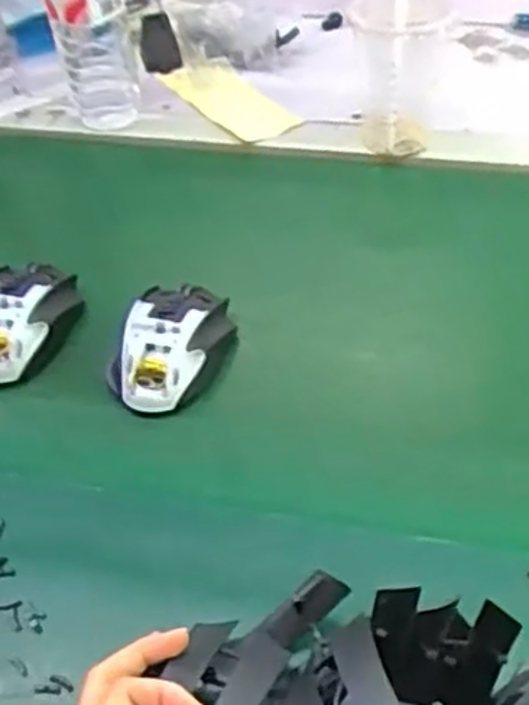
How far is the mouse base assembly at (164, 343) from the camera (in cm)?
60.5
